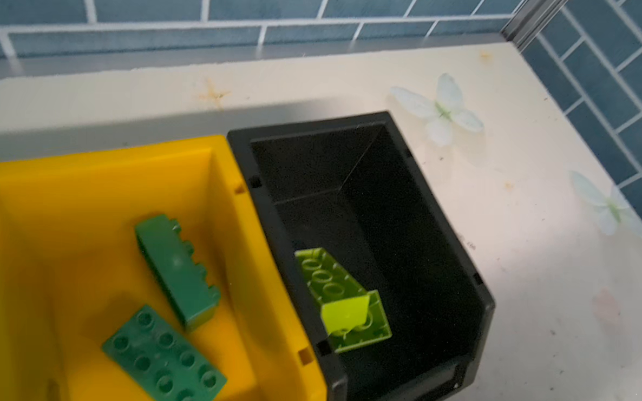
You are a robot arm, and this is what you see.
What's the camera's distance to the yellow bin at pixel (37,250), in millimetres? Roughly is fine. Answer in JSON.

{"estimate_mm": 195}

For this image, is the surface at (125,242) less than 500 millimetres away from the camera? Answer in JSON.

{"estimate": true}

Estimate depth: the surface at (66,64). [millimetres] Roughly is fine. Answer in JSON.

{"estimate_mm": 303}

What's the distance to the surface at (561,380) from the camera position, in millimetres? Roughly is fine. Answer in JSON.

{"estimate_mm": 309}

